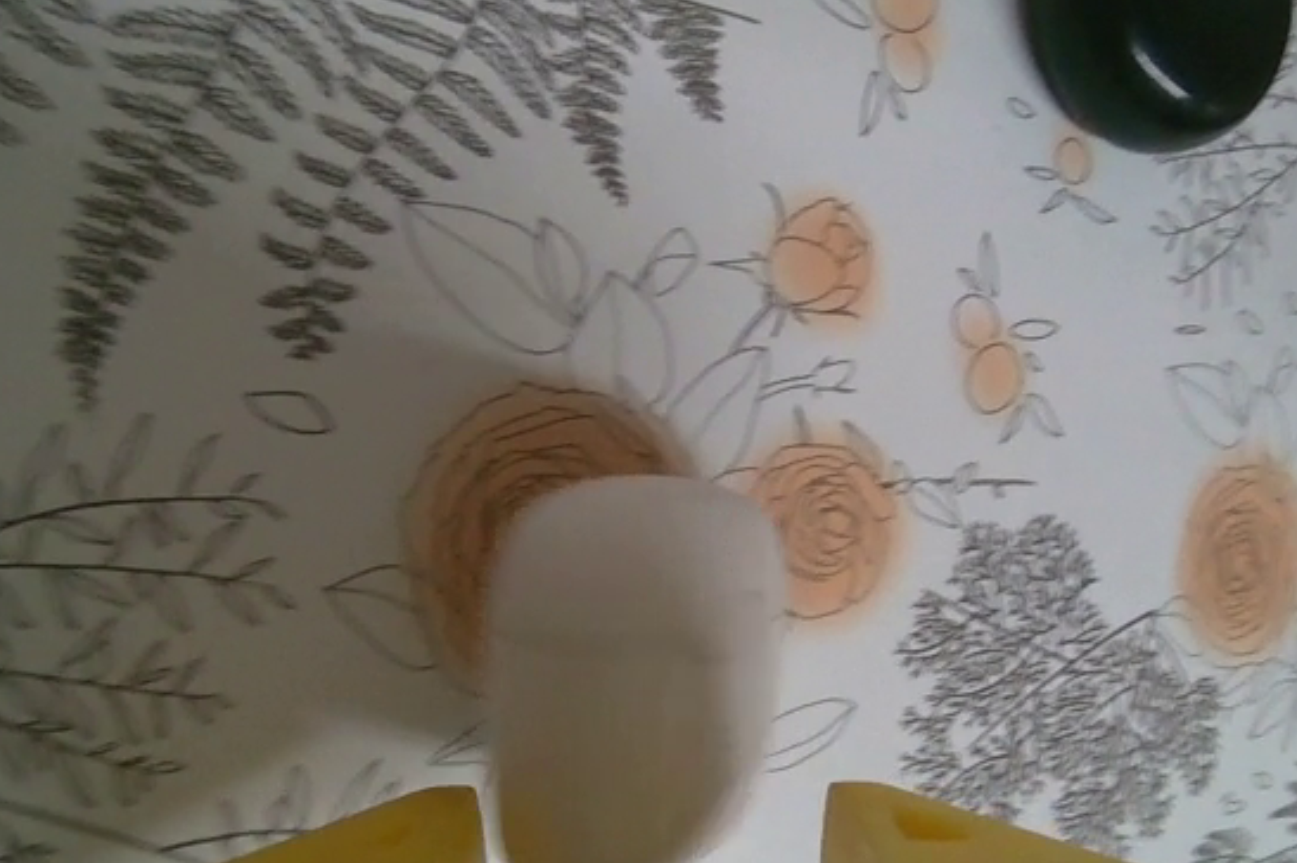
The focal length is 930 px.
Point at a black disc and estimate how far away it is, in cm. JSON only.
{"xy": [1158, 20], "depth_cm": 14.1}
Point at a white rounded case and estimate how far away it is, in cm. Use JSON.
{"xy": [629, 679], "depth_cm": 8.8}
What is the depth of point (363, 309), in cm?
10.8
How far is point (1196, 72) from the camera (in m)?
0.15
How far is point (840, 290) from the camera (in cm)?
13.8
